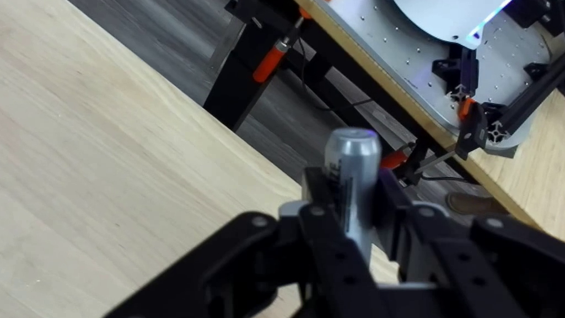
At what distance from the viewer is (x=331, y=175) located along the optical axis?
160 mm

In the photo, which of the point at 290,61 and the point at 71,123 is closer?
the point at 71,123

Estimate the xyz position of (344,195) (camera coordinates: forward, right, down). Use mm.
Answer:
(159, 24, 14)

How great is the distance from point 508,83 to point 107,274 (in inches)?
23.77

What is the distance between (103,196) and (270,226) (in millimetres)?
204

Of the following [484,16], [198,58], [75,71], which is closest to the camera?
[75,71]

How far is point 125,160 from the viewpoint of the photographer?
30.1cm

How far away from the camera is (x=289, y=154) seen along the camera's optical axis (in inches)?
59.72

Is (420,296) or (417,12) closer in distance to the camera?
(420,296)

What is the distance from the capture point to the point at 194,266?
3.91 inches

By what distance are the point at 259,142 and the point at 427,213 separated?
4.471 ft

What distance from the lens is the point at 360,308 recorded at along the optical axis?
0.260ft

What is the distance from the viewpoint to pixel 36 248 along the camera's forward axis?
250 mm

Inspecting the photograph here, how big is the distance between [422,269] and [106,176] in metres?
0.242

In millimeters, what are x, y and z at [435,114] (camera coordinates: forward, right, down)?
(496, 187, -55)

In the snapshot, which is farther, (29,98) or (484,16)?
(484,16)

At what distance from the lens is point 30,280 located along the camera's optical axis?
0.791ft

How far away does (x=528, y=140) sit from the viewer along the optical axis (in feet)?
1.903

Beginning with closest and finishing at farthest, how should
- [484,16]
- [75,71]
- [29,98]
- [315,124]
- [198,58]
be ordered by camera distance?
1. [29,98]
2. [75,71]
3. [484,16]
4. [198,58]
5. [315,124]

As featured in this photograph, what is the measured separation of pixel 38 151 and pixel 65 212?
0.159ft

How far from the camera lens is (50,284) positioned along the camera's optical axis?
244 millimetres

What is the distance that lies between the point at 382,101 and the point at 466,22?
5.48 inches

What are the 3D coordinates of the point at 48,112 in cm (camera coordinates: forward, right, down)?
(29.1, -17.0, -3.3)
